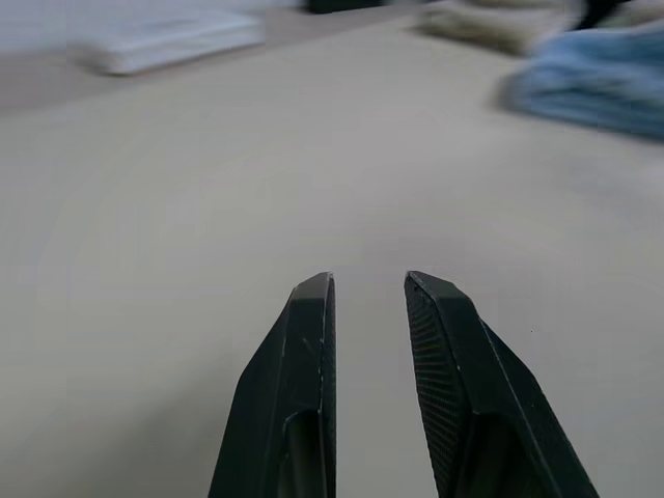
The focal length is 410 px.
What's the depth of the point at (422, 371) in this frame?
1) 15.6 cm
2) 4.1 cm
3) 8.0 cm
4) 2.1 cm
3
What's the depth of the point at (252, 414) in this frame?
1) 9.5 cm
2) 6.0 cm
2
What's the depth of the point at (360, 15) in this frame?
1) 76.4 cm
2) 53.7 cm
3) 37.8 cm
1
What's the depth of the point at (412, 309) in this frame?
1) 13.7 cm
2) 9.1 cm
2
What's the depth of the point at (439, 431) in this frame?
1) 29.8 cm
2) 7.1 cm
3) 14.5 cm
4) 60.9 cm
2
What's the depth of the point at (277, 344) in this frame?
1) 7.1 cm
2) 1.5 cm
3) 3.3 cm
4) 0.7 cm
1
